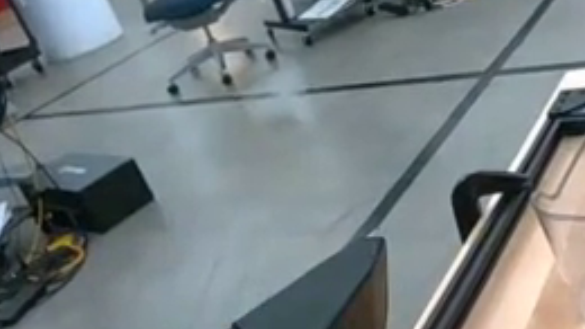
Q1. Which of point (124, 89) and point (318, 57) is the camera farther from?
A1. Point (124, 89).

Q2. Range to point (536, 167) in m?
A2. Approx. 0.72 meters.

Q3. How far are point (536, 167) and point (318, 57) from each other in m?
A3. Approx. 3.71 meters.

